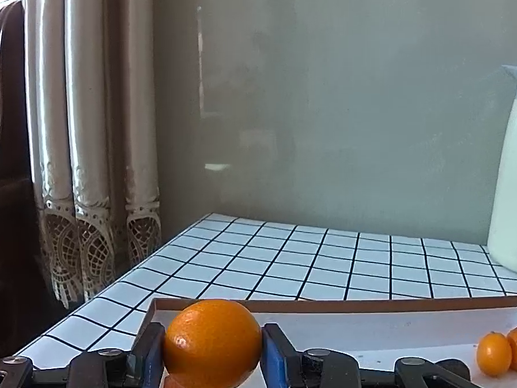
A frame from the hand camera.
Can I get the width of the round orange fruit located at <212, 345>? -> Around 33 mm
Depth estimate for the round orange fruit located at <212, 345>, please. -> Around 130 mm
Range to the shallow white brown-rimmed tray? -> Around 328 mm
